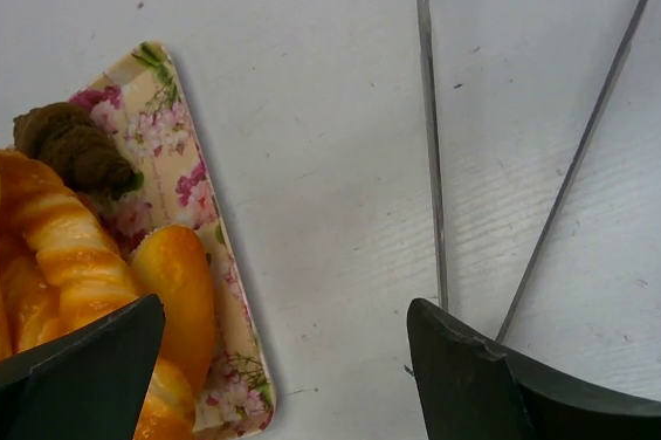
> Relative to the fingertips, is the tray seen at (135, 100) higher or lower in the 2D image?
higher
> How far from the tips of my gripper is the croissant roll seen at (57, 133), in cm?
28.0
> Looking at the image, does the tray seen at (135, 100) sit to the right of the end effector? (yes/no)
no
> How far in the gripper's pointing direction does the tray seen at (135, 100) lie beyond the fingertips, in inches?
9.6
